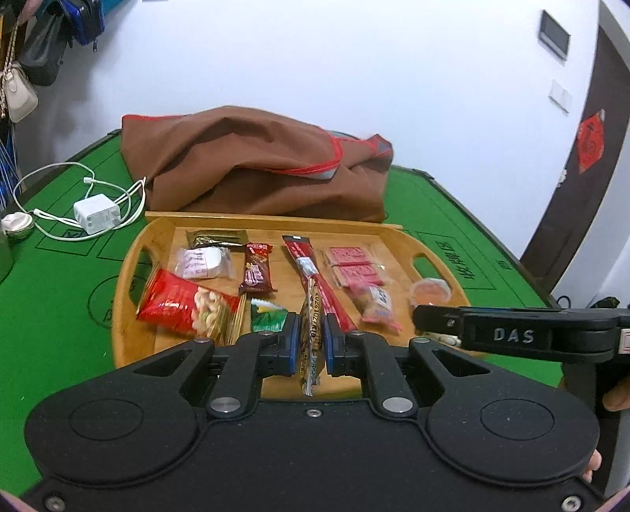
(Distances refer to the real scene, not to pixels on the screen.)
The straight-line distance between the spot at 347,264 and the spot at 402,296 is 7.7cm.
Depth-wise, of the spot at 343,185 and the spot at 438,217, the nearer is the spot at 343,185.
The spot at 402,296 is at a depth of 33.5cm.
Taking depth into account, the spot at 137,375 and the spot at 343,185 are 37.2cm apart.
